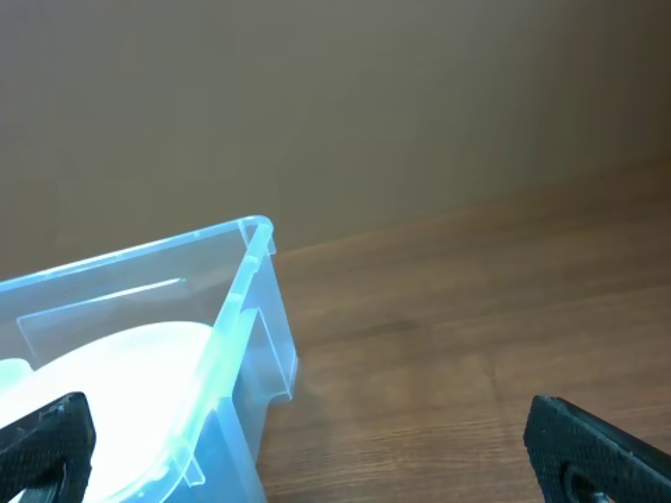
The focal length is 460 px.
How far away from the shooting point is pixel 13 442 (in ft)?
0.22

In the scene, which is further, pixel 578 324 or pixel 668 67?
pixel 668 67

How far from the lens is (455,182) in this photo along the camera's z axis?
0.60m

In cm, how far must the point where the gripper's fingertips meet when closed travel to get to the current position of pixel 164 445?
11.2

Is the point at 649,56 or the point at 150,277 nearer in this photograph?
the point at 150,277

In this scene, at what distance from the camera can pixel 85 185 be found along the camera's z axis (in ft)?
1.99

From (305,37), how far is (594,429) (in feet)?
1.71

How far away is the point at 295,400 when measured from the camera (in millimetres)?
372

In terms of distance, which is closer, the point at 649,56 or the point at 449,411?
the point at 449,411

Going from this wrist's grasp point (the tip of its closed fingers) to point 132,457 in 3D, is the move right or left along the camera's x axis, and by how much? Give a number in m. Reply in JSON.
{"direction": "left", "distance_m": 0.135}

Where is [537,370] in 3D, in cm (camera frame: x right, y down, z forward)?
(14.5, 8.6, 33.0)

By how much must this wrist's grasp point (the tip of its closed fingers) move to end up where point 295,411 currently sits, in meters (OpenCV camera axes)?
(-0.029, 0.093, 0.265)

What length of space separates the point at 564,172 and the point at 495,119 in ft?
0.39

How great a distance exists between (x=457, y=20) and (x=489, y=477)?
458 millimetres

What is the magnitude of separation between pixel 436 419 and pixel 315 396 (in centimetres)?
10.2

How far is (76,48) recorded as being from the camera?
52.1cm

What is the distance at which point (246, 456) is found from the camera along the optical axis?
0.853 ft

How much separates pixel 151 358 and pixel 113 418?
1.97 inches

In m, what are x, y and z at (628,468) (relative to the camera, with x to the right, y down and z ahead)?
(0.043, 0.032, 0.068)

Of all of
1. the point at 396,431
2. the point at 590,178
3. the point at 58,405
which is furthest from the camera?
the point at 590,178

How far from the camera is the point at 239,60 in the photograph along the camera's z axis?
52.7cm

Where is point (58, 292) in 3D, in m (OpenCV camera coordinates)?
(-0.269, 0.040, 0.430)

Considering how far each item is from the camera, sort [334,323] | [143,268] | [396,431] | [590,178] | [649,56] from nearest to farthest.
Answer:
[396,431] < [143,268] < [334,323] < [649,56] < [590,178]

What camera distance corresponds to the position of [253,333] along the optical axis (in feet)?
1.10

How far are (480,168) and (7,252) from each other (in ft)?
2.26

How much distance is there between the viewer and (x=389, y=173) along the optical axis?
0.59 metres

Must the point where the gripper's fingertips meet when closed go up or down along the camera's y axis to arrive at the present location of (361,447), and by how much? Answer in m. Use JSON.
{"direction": "down", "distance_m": 0.101}
